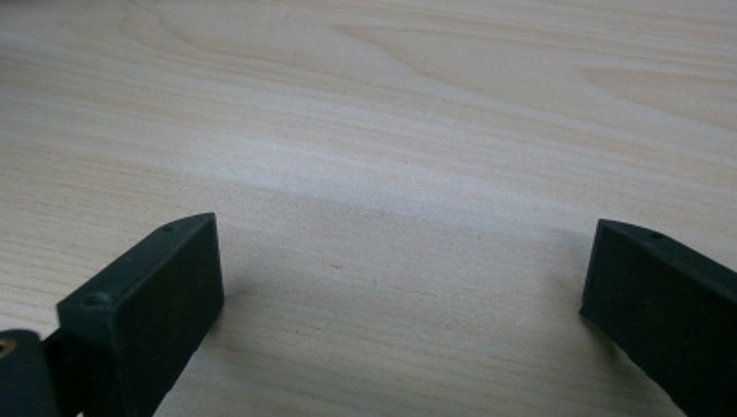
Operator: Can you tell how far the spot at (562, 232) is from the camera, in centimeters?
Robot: 7.2 cm
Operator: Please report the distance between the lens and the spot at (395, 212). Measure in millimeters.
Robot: 73 mm
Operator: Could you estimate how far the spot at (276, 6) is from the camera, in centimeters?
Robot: 10.1 cm
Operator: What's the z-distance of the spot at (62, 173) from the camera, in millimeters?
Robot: 76 mm
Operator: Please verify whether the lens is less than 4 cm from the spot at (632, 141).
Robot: no
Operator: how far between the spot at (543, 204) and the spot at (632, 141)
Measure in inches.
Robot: 1.0 in
